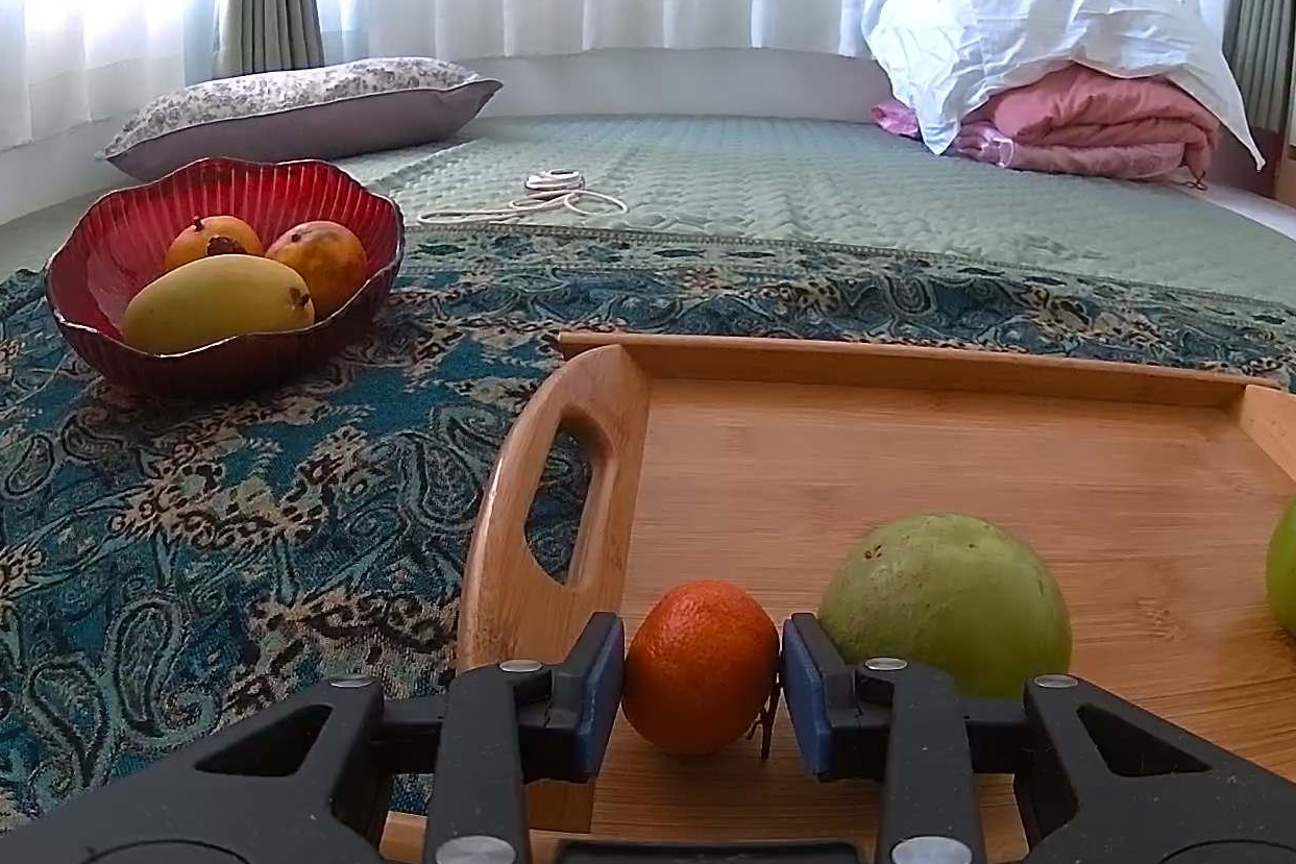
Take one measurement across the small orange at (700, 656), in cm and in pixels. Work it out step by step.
Physical span ≈ 3.4 cm
Edge pixels: (698, 755), (703, 580)
Span in pixels = √((703 - 698)² + (755 - 580)²) = 175 px
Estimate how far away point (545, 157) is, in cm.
100.0
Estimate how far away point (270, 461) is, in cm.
28.1
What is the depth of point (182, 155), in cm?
96.4
